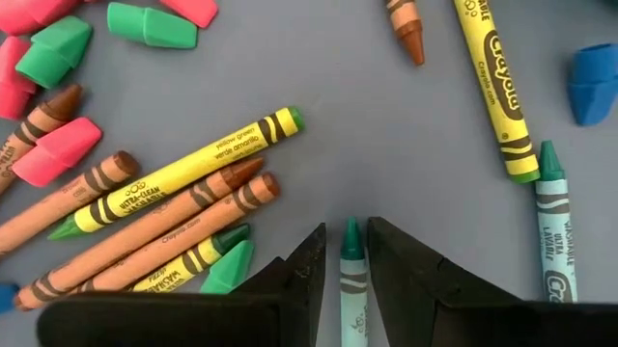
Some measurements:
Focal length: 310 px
1. Measure longest side of the orange crayon at pixel (59, 280). (in cm)
9 centimetres
2. Estimate how far from the lens the yellow crayon at pixel (475, 19) is. (in cm)
10 centimetres
